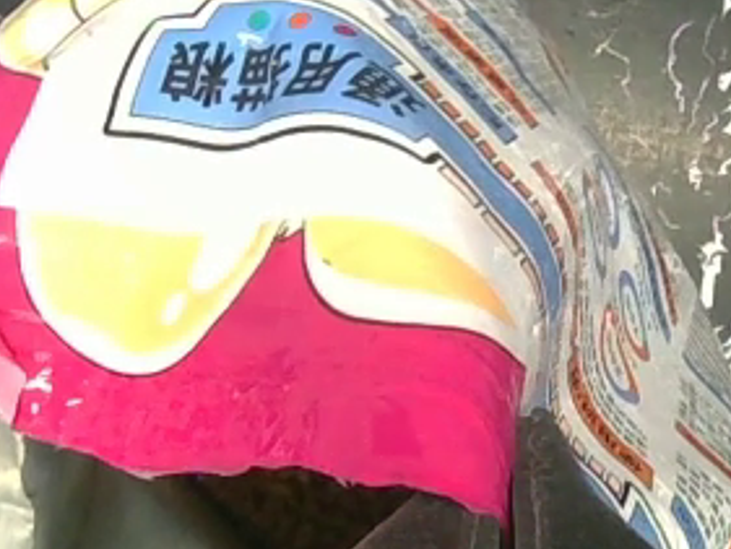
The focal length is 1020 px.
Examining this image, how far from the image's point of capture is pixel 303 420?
137 millimetres

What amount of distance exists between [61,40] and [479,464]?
0.124 m

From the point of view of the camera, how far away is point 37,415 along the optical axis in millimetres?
158

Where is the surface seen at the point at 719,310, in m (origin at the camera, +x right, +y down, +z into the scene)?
(0.161, 0.016, 0.446)

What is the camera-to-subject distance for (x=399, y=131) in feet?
0.541

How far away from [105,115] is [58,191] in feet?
0.052

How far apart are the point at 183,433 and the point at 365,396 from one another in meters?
0.027

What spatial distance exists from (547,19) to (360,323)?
333 millimetres

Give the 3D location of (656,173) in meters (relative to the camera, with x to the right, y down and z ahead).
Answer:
(0.131, -0.046, 0.446)

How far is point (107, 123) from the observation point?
0.589ft

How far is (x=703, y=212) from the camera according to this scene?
445 millimetres

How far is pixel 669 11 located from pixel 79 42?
12.54 inches

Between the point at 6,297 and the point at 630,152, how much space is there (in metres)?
0.332

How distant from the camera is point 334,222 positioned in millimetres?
156

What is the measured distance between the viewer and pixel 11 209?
0.580ft

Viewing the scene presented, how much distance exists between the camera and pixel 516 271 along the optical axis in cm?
16.0

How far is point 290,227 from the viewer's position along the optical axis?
0.519 ft

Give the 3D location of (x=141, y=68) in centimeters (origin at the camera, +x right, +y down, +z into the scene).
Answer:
(-3.8, -3.6, 18.5)
